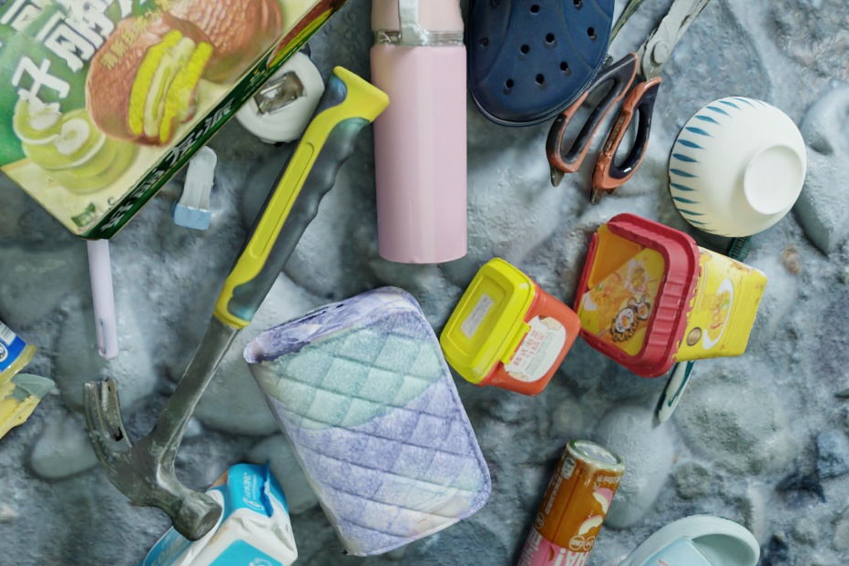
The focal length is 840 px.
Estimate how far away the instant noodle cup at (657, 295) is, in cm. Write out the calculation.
Edges: (581, 274), (749, 336)
Actual size ≈ 14.7 cm
Size in pixels = √((749 − 581)² + (336 − 274)²) = 179 px
Depth = focal length × actual size ÷ size in pixels = 840 × 14.7 ÷ 179 = 69.0 cm
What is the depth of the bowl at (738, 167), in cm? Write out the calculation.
Edges: (737, 96), (737, 237)
Actual size ≈ 11.7 cm
Size in pixels = 237 − 96 = 141 px
Depth = focal length × actual size ÷ size in pixels = 840 × 11.7 ÷ 141 = 69.7 cm
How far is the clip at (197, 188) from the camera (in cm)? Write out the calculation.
Edges: (203, 147), (195, 229)
Actual size ≈ 5.6 cm
Size in pixels = √((203 − 195)² + (229 − 147)²) = 82 px
Depth = focal length × actual size ÷ size in pixels = 840 × 5.6 ÷ 82 = 57.4 cm
